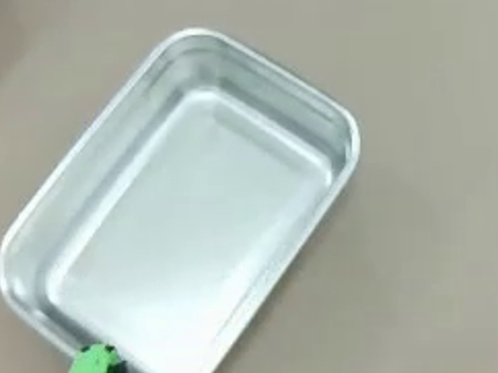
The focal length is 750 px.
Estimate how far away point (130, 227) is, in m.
0.423
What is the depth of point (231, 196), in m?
0.432
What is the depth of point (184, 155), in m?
0.439
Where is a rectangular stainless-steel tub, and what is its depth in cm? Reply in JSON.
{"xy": [169, 223], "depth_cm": 42.5}
